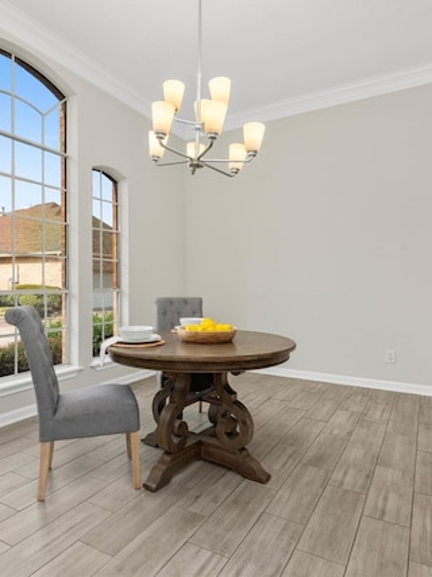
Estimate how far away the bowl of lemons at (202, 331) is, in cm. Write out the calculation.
Edge pixels: (176, 331), (236, 331)
Real size ≈ 35.2 cm
Apparent size = 236 - 176 = 60 px
Focal length ≈ 390 px
Depth = focal length * real size / apparent size = 390 * 35.2 / 60 = 228.8 cm
